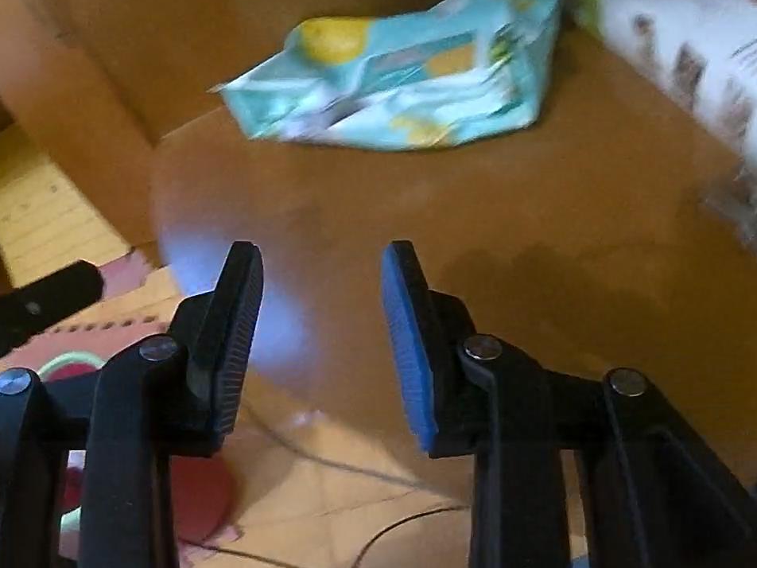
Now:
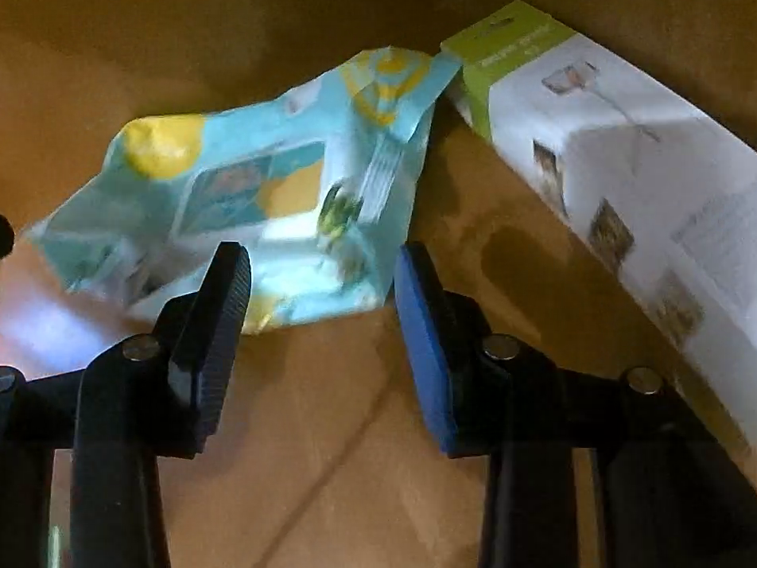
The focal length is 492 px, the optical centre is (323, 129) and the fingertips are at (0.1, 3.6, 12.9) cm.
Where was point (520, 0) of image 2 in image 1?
out of view
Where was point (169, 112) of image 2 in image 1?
[338, 14]
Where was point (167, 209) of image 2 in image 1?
[346, 78]
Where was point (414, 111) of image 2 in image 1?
[548, 1]
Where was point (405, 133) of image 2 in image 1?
[541, 16]
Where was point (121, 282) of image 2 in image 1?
[317, 115]
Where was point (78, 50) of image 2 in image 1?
out of view
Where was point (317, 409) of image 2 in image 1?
[478, 221]
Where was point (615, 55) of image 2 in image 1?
out of view
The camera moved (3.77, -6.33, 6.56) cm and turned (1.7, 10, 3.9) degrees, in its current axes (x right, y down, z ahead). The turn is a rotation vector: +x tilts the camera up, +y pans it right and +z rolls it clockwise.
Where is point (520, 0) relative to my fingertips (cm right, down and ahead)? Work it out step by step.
Same point in image 1: out of view, so can't triangulate
Depth by eye: about 21.7 cm
Right of the camera: about 9.5 cm
Down from the camera: about -6.2 cm
Offset = (right, down, depth) - fingertips = (9.5, -6.2, 21.7) - (0.1, 3.6, 12.9) = (9.4, -9.8, 8.8) cm
Between the fingers? no
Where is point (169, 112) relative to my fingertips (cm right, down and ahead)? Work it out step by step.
Same point in image 1: (338, 14)
Lens distortion: small
Without the rotation = (338, 14) rotated by (-1.7, -10, -3.9) degrees = (244, 30)
Shift in y = 30 - 112 = -82 px
Pixels from centre = 30 - 129 = -99 px
Depth = (focal length * move down - pixels from centre * move ahead) / shift = (492 * (-6.33) - (-99) * 6.56) / (-82) = (-3114.36 - (-649.44)) / (-82) = -2464.92 / (-82) = 30.1 cm
Right of the camera: about -9.7 cm
Down from the camera: about -1.0 cm
Offset = (right, down, depth) - fingertips = (-9.7, -1.0, 30.1) - (0.1, 3.6, 12.9) = (-9.8, -4.6, 17.2) cm
Between the fingers? no
